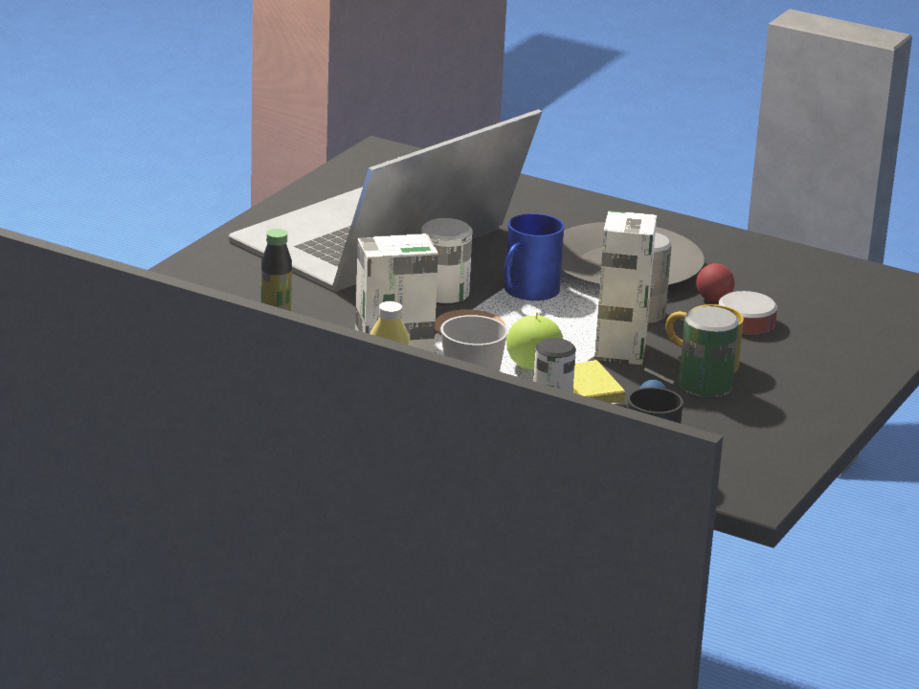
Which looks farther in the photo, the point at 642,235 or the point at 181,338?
the point at 642,235

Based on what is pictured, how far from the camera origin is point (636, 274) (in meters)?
3.577

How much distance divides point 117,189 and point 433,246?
2668 mm

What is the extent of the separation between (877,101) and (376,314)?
145.2 centimetres

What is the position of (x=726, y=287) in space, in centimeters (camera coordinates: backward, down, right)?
(-380.5, -8.4, 39.3)

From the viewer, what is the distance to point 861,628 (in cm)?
453.4

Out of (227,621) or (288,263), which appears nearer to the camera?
(227,621)

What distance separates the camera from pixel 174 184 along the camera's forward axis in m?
6.168

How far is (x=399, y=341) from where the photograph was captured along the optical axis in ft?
11.278

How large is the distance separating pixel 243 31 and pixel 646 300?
12.301 ft

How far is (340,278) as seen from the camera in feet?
12.446

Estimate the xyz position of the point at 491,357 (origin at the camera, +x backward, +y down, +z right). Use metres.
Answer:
(-3.452, 0.017, 0.043)

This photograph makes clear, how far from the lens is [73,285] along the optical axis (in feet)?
10.866

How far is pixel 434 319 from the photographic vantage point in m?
3.607

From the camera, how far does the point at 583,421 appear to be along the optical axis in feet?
9.843

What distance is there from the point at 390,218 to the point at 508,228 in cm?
17.5
